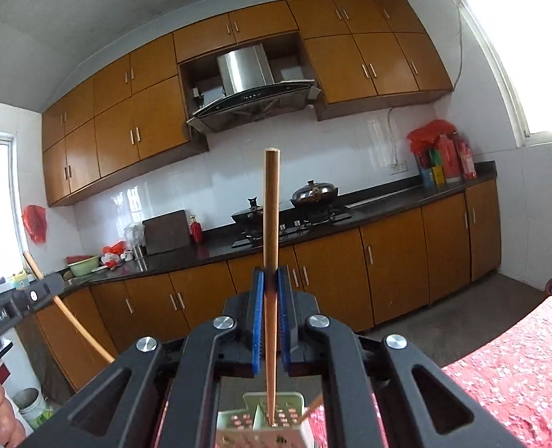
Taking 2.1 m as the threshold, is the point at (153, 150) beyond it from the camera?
No

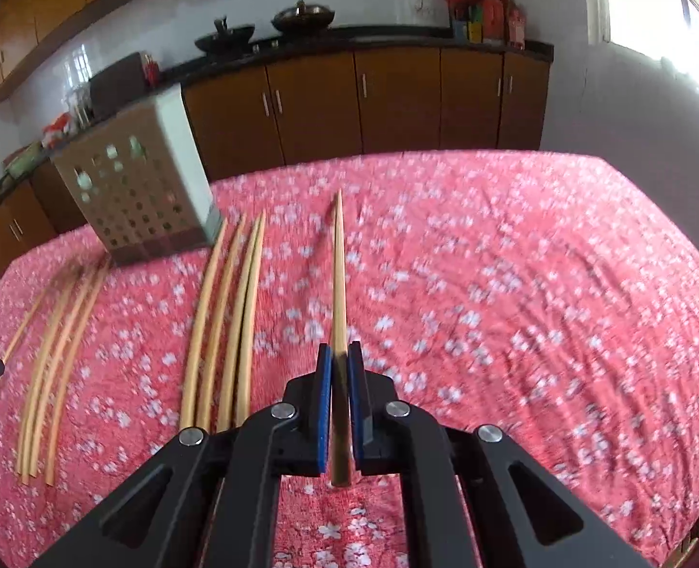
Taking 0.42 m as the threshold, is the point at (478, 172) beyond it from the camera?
No

